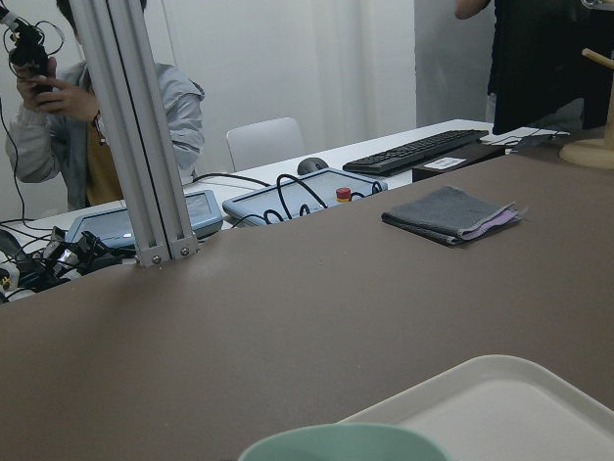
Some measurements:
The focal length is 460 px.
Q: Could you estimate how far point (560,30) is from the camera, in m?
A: 0.891 metres.
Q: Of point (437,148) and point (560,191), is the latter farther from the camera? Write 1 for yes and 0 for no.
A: 0
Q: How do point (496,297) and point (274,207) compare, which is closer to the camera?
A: Point (496,297).
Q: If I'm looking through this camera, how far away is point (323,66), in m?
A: 2.636 metres.
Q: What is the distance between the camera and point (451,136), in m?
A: 1.291 metres.
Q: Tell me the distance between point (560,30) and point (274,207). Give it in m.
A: 0.659 metres.
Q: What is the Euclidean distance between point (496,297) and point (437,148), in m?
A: 0.873 metres.
